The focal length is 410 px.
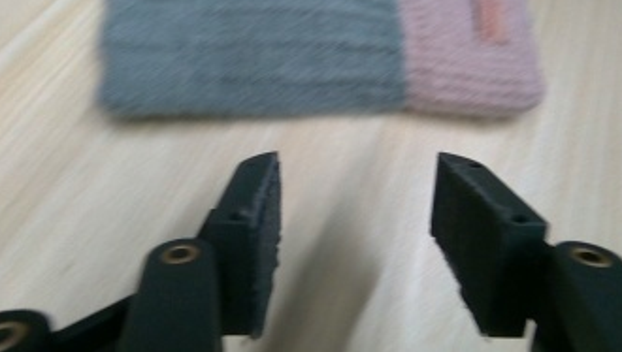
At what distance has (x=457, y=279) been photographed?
8.8 cm

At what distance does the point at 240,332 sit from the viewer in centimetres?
7.6

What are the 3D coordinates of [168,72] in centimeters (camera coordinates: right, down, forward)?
(-4.8, -3.5, 13.8)

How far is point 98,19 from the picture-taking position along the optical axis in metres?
0.143

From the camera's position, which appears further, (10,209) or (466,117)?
(466,117)

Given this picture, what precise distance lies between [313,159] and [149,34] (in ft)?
0.239

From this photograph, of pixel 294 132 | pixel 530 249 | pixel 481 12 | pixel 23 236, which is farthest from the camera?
pixel 481 12

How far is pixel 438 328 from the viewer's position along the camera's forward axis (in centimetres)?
12.4

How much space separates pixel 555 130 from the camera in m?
0.159

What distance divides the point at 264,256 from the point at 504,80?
12.3 cm

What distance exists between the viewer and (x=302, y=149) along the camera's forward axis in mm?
137

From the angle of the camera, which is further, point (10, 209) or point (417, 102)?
point (417, 102)

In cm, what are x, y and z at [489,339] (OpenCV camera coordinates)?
(5.5, 5.0, 12.5)

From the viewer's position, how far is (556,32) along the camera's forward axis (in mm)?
180

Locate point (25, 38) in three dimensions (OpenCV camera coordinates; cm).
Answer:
(-9.5, -4.6, 13.5)

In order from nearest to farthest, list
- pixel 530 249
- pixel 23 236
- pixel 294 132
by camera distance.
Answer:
1. pixel 530 249
2. pixel 23 236
3. pixel 294 132

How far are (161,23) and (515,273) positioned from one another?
137 millimetres

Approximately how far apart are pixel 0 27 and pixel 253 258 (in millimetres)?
129

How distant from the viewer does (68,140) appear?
12.6 centimetres

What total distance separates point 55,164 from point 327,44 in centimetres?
9.8

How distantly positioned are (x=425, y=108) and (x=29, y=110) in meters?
0.132

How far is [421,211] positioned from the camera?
13.7 cm
